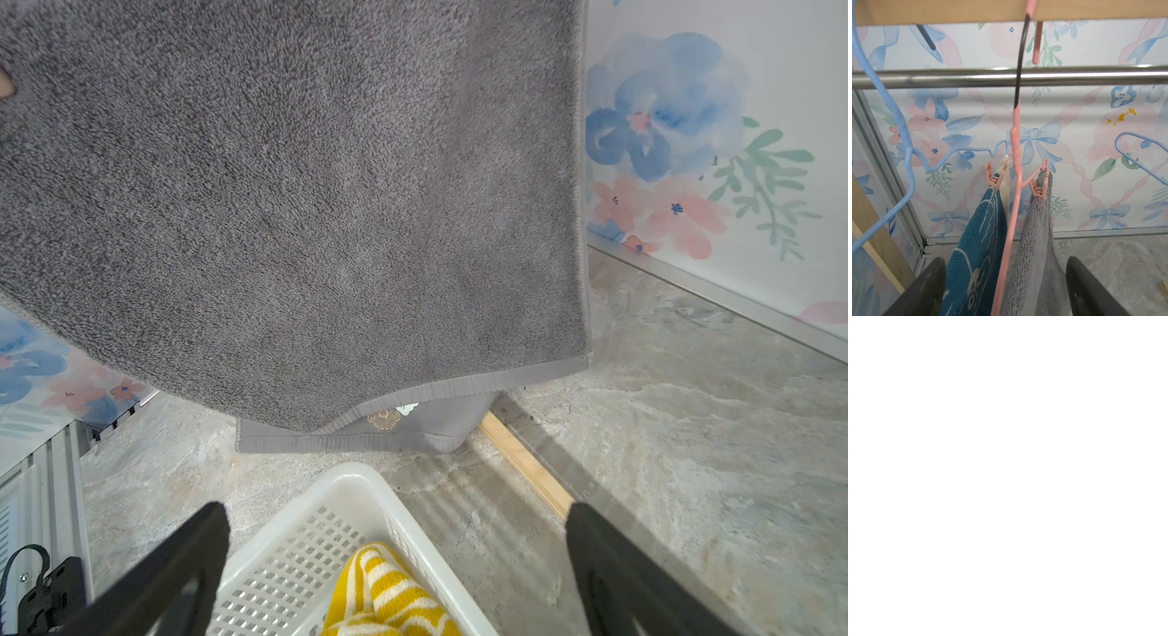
How far ahead, along the approach direction, is the white line drawing near [974, 279] from the gripper fingers? A rough figure will do. Tell me briefly.
7 cm more.
how far sideways is the white line drawing near [974, 279] from the tool tip
A rough figure will do. Tell me briefly.
Probably 4 cm left.
Where does the white line drawing near [974, 279] lie vertically with respect to the gripper's line of approach, according to the wrist camera? A rough figure will do. Answer in a sentence.
I'd say 13 cm down.
